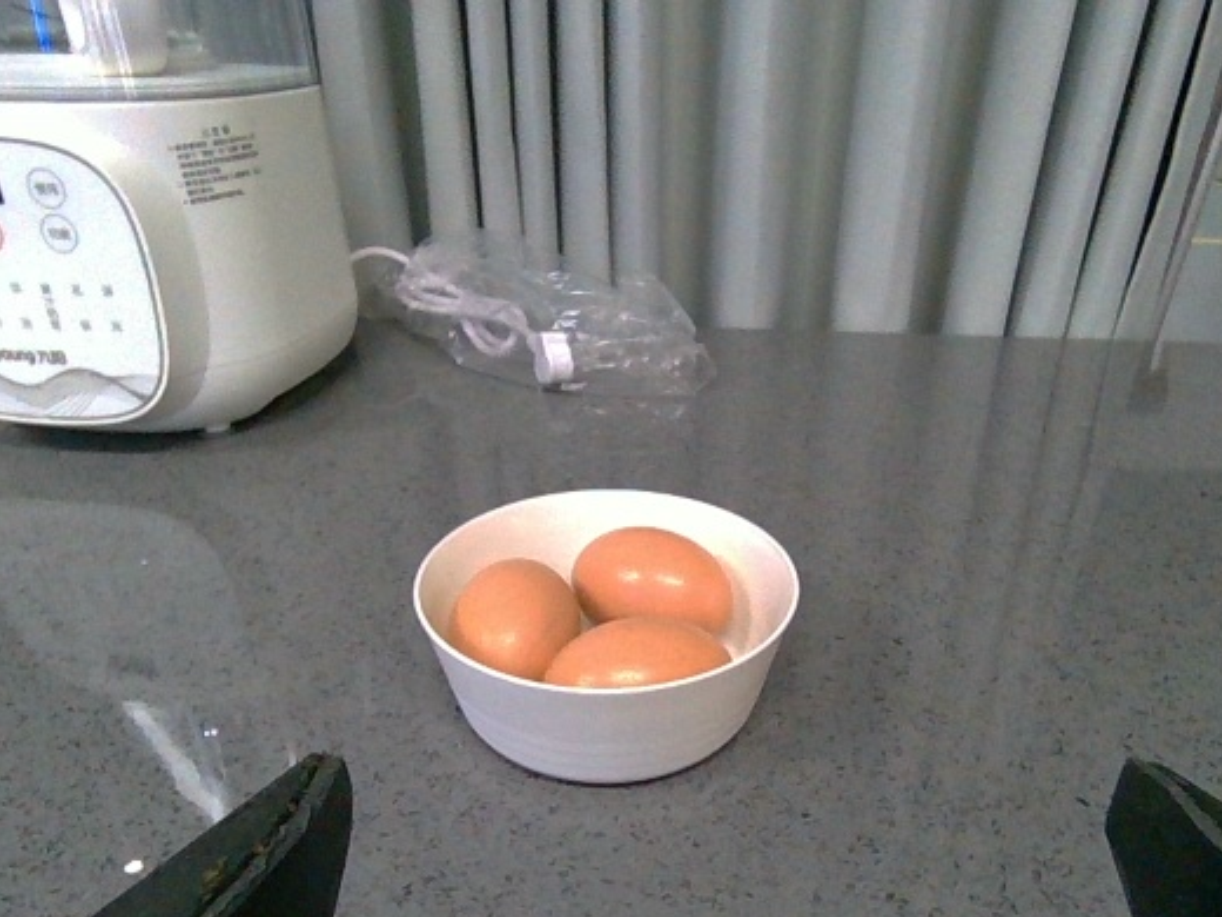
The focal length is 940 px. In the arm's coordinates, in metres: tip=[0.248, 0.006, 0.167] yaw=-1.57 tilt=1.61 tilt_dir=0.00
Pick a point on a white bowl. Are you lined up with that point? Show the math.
White bowl: pixel (602, 730)
Spot straight below the gripper: below the picture
Error right in the picture ~ -0.020 m
Error up in the picture ~ 0.127 m
Picture right, in the arm's axes = (cos(yaw), sin(yaw)) = (cos(-1.57), sin(-1.57)) = (0.001, -1.000)
Picture up, in the arm's axes = (-sin(yaw), cos(yaw)) = (1.000, 0.001)
Move = error right * picture right + error up * picture up = -0.020 * (0.001, -1.000) + 0.127 * (1.000, 0.001) = (0.127, 0.020) m
Target = tip + move = (0.248, 0.006) + (0.127, 0.020) = (0.375, 0.026) m
Length of the move = sqrt(0.127**2 + 0.020**2) = 0.129 m
Lined up (within 0.02 m)? 0.129 >= 0.02, so no
